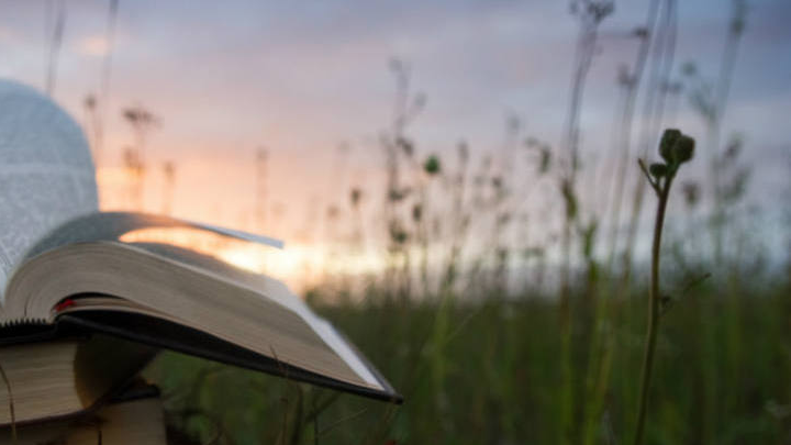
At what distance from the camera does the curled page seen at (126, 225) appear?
I'd say 16.2 in.
